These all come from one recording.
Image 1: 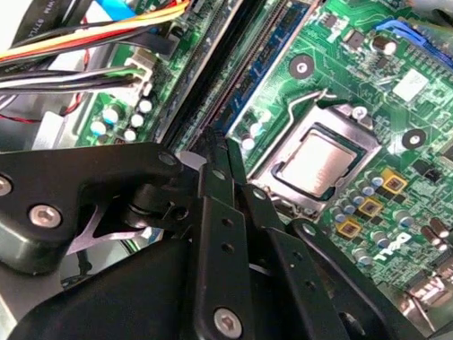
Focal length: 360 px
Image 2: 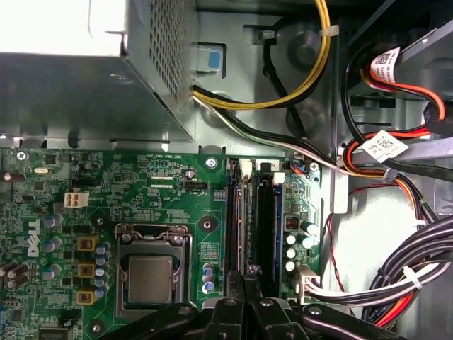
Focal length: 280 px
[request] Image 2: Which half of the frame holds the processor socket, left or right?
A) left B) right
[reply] A
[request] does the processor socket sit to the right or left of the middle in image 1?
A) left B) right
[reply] B
